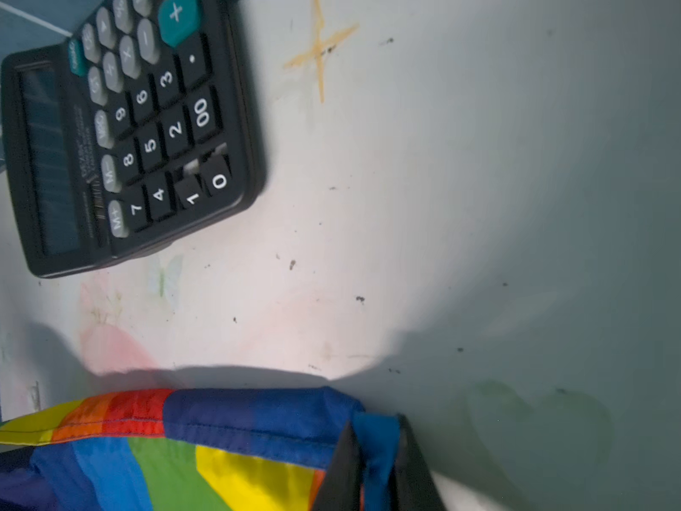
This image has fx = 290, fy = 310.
Which is nearer to the camera, would you say: the rainbow-striped shorts at (x=245, y=420) or the black calculator at (x=126, y=141)?
the rainbow-striped shorts
The spot at (x=194, y=172) further away than the spot at (x=37, y=257)? Return a boolean.
false
Estimate how far from the lens the spot at (x=306, y=390) is.
approx. 0.115 m
Looking at this photo, what's the depth of the spot at (x=632, y=395)?
approx. 0.058 m
Depth-wise, the spot at (x=287, y=387) or the spot at (x=567, y=110): which comes first?
the spot at (x=567, y=110)
How far is the spot at (x=582, y=188) from where the picture was taken?
approx. 0.064 m
